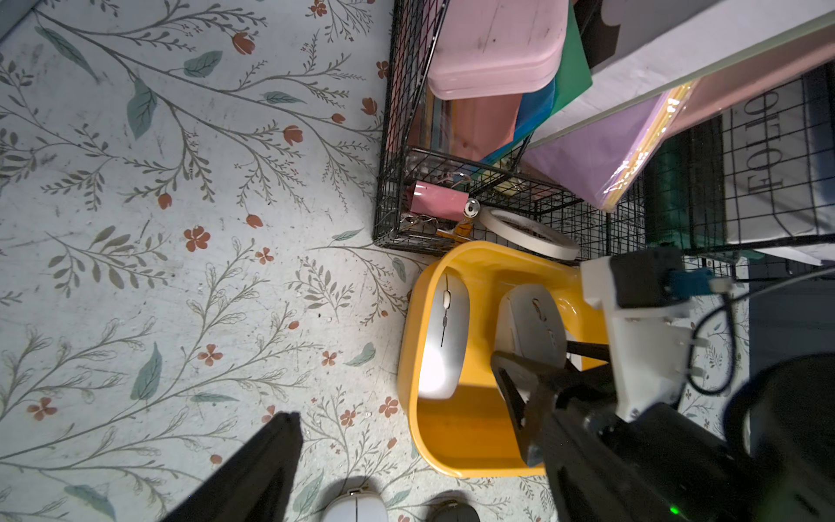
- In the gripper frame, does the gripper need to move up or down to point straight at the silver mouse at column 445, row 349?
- Down
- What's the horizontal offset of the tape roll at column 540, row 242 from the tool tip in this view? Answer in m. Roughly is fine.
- Right by 0.10 m
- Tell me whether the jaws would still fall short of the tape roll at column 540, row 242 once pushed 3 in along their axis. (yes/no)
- Yes
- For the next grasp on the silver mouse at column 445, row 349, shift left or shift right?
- Right
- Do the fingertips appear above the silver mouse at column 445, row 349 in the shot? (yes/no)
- No
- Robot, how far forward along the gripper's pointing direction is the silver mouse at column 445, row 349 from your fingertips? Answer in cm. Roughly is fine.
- 13 cm
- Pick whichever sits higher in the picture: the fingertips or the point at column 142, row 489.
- The fingertips
